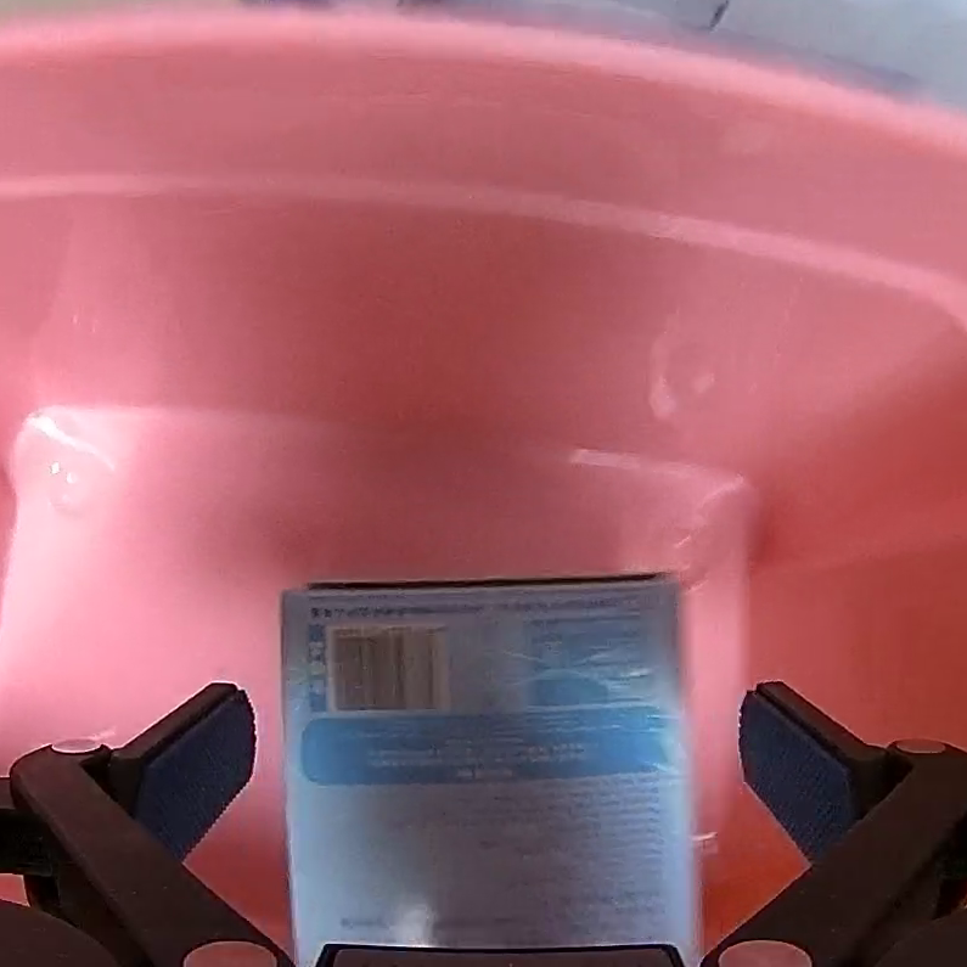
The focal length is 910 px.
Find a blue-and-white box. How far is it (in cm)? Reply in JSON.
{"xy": [488, 753], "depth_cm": 17.1}
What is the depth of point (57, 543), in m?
0.250
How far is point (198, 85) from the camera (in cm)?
12.1
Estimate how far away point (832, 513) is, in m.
0.210
